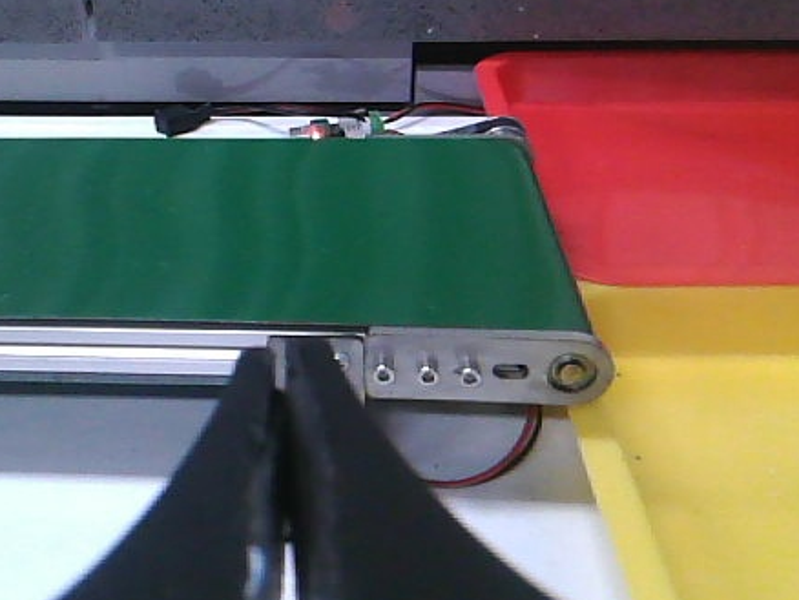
Question: Would a 0.3 m advance of the TCP along its approach vector fall short of the yellow plastic tray at (x=725, y=436)?
Answer: nope

Question: The yellow plastic tray at (x=725, y=436) left of the gripper?
Answer: nope

